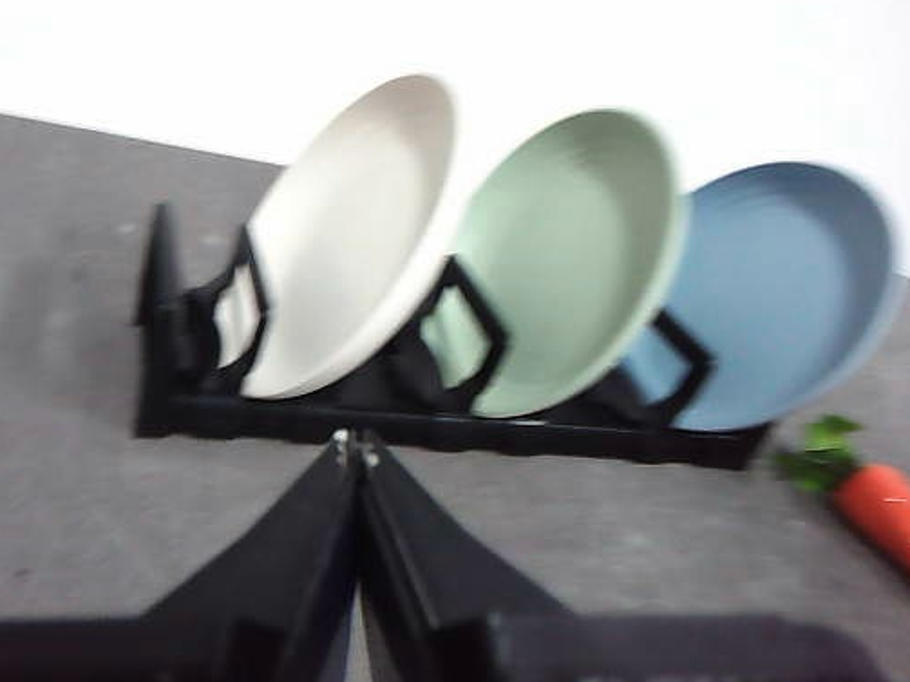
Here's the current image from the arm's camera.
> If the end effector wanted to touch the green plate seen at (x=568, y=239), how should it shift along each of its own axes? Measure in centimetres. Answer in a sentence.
It's 13.3 centimetres right, 7.6 centimetres down and 37.7 centimetres forward in the gripper's frame.
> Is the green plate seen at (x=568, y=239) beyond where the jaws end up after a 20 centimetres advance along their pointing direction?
yes
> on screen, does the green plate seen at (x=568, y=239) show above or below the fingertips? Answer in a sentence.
In the photo, the green plate seen at (x=568, y=239) is above the fingertips.
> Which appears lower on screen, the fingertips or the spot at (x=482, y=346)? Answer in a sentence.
The fingertips are lower in the picture.
